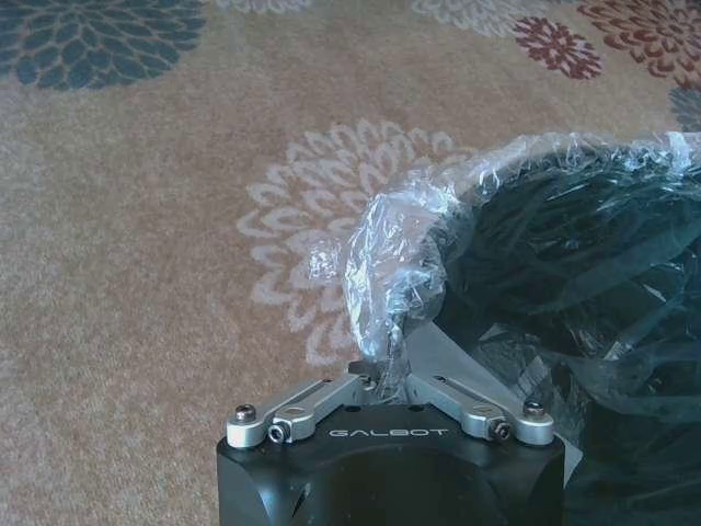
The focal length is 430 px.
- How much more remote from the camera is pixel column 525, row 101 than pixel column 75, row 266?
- About 34.7 centimetres.
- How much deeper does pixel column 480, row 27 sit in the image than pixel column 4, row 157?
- About 39.9 centimetres.
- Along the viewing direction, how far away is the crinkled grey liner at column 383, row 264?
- About 17.2 centimetres.
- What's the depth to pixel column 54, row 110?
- About 57.2 centimetres.
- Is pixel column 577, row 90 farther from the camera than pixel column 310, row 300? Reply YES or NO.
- YES.
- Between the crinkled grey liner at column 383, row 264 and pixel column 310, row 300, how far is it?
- About 35.2 centimetres.
